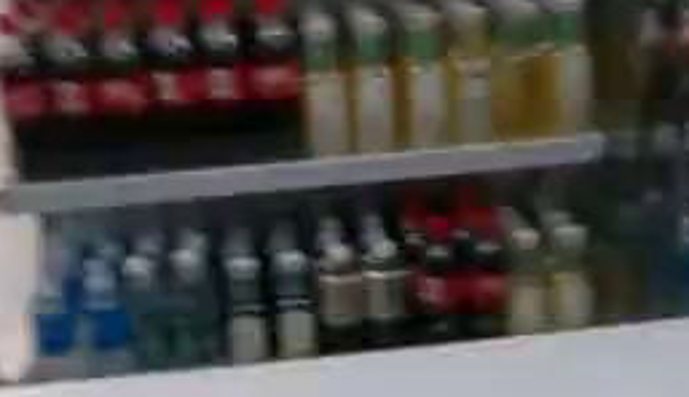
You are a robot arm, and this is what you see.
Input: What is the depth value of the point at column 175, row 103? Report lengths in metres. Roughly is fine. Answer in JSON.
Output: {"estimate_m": 1.24}
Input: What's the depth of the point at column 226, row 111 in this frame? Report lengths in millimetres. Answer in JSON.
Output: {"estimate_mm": 1277}
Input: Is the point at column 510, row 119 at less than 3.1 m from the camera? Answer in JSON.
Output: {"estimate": true}
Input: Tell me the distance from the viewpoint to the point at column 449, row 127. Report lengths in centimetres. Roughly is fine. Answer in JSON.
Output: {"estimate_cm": 131}
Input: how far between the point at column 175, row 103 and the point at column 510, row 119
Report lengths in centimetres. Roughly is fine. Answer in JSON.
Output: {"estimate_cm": 49}
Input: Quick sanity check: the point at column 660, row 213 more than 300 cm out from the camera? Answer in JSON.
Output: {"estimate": false}
